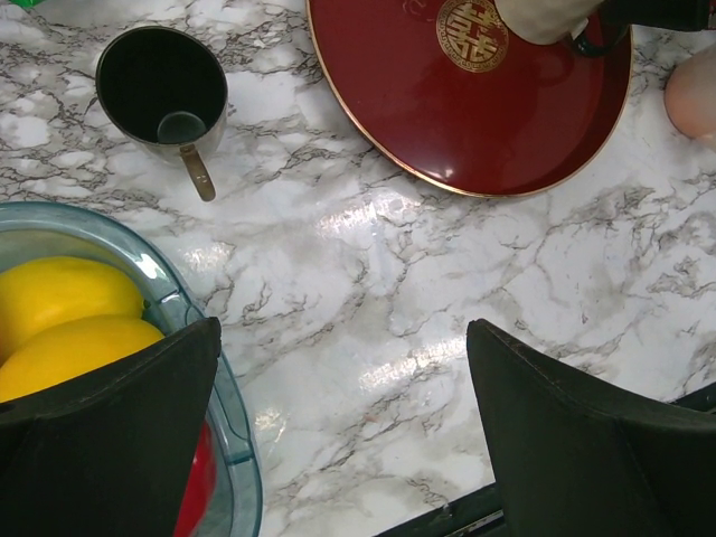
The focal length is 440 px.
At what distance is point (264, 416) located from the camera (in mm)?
328

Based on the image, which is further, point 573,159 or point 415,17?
point 573,159

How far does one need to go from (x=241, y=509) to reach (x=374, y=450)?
5.19 inches

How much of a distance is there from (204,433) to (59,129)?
9.07 inches

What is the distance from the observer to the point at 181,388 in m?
0.118

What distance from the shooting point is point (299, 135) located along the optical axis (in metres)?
0.342

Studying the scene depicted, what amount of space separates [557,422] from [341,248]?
0.276 meters

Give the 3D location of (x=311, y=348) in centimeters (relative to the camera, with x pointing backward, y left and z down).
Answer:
(-33.9, 3.8, 5.8)

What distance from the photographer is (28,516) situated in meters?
0.068

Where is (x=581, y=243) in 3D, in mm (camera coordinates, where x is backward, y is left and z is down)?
(-408, -206, -29)

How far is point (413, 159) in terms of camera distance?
360 millimetres

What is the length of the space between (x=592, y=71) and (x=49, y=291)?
18.70 inches

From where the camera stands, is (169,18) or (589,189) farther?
(589,189)

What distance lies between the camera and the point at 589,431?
2.78 inches

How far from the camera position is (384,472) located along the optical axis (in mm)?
351

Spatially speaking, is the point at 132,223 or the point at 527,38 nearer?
the point at 132,223

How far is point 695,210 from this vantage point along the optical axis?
0.446m

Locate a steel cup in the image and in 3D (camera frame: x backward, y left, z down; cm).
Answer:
[161,87], at (-28.0, 12.8, -12.0)
